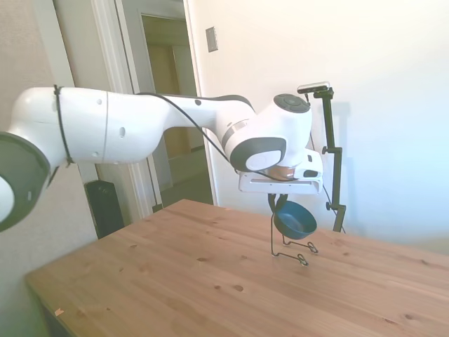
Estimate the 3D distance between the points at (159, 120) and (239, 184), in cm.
28.6
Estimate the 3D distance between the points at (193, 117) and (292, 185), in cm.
27.9
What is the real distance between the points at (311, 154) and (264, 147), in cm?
17.6
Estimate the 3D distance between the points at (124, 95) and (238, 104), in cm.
22.8
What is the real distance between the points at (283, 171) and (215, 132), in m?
0.164
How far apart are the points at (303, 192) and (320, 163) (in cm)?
9.1
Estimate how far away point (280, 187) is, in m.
0.651
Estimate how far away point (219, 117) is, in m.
0.551
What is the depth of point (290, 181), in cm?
63.6
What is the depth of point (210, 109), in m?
0.551
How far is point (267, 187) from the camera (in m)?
0.654
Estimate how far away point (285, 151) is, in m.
0.523
